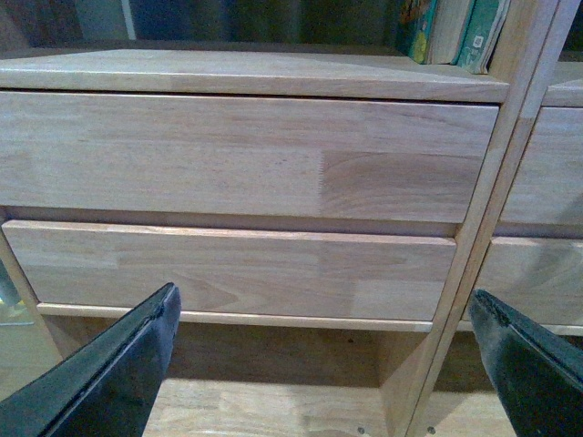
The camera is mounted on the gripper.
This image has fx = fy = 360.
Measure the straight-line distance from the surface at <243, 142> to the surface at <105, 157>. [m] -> 0.151 m.
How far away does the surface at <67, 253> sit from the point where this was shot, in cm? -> 45.8 cm.
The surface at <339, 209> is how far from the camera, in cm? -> 41.0 cm.
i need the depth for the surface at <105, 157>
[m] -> 0.386 m.
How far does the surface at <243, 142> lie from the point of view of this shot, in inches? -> 14.6 in.
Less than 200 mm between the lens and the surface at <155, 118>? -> No.
